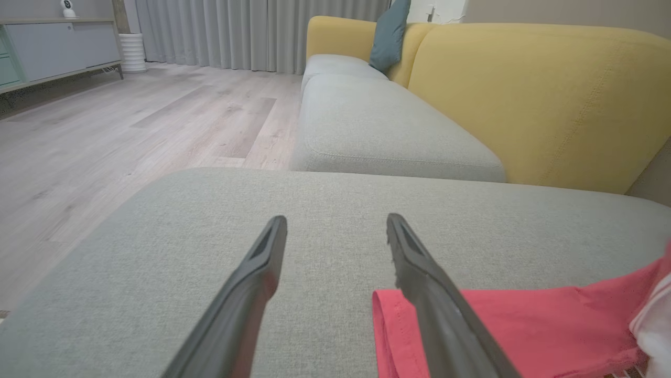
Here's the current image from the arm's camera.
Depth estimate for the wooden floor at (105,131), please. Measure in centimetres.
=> 134.6 cm from the camera.
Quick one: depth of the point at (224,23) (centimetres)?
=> 304.1 cm or so.
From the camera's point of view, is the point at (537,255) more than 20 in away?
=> no
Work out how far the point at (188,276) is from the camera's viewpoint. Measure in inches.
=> Roughly 9.5 in from the viewpoint.
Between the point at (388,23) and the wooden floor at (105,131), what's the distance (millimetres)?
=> It comes to 1826 mm.
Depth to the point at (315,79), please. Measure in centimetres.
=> Depth: 135.6 cm.
